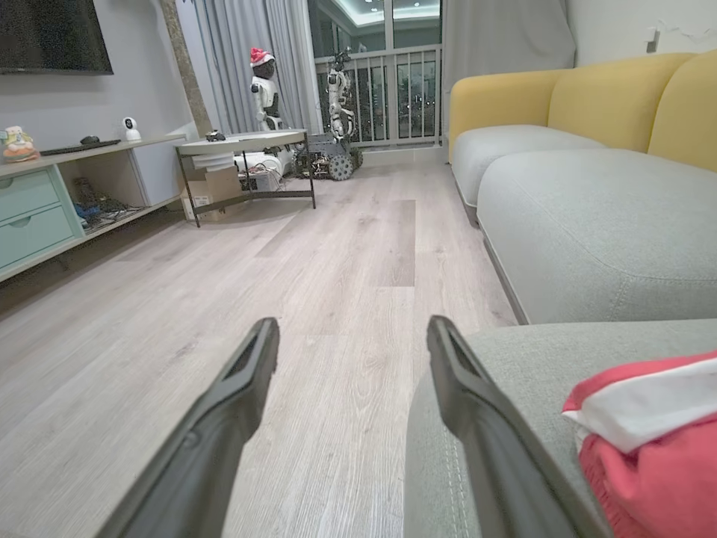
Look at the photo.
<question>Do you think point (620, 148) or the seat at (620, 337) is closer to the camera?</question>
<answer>the seat at (620, 337)</answer>
